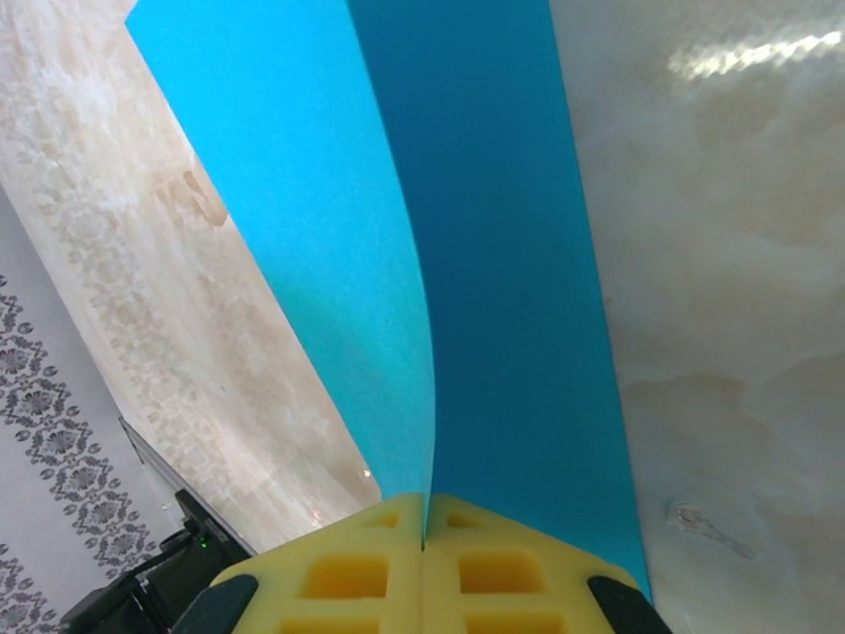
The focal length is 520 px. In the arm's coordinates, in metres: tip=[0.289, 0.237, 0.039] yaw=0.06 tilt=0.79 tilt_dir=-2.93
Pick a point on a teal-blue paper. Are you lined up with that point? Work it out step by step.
Teal-blue paper: pixel (523, 317)
Spot straight below the gripper: (526, 433)
Offset right in the picture ≈ 0.004 m
Offset up in the picture ≈ 0.037 m
Picture right, in the arm's axes = (cos(yaw), sin(yaw)) = (cos(0.06), sin(0.06)) = (0.998, 0.060)
Picture up, in the arm's axes = (-sin(yaw), cos(yaw)) = (-0.060, 0.998)
Move = offset right * picture right + offset up * picture up = 0.004 * (0.998, 0.060) + 0.037 * (-0.060, 0.998) = (0.002, 0.037) m
Goal = tip + move = (0.289, 0.237) + (0.002, 0.037) = (0.291, 0.274) m
Length of the move = sqrt(0.002^2 + 0.037^2) = 0.037 m
Lined up (within 0.02 m)? 0.037 >= 0.02, so no
